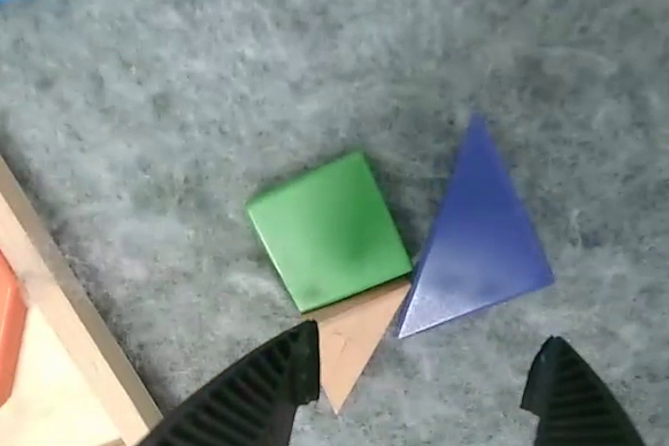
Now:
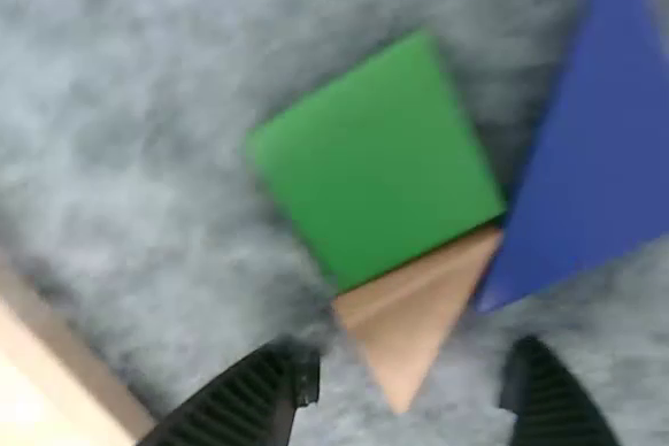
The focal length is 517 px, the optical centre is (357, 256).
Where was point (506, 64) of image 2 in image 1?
[416, 175]
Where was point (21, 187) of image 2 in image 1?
[90, 219]
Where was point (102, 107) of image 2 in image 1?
[155, 173]
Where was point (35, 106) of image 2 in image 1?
[110, 168]
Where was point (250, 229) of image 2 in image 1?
[241, 263]
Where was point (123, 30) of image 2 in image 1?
[176, 128]
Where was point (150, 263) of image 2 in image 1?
[169, 280]
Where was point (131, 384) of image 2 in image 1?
[142, 366]
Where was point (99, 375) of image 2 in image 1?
[120, 357]
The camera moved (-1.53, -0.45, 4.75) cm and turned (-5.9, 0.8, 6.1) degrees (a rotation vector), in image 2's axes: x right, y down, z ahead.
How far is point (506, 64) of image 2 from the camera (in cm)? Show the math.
In image 1: (416, 175)
Lens distortion: small
Corrected for the turn = (416, 175) rotated by (5.9, -0.8, -6.1) degrees = (398, 114)
Shift in x = 398 - 506 = -108 px
Pixels from centre = 398 - 357 = 41 px
Depth = (focal length × move right - pixels from centre × move ahead) / shift = (517 × (-1.53) - 41 × 4.75) / (-108) = (-791.01 - 194.75) / (-108) = -985.76 / (-108) = 9.1 cm
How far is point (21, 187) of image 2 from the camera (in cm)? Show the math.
In image 1: (90, 219)
Lens distortion: small
Corrected for the turn = (90, 219) rotated by (5.9, -0.8, -6.1) degrees = (73, 194)
Shift in x = 73 - 21 = 52 px
Pixels from centre = 73 - 357 = -284 px
Depth = (focal length × move right - pixels from centre × move ahead) / shift = (517 × (-1.53) - (-284) × 4.75) / 52 = (-791.01 - (-1349)) / 52 = 557.99 / 52 = 10.7 cm
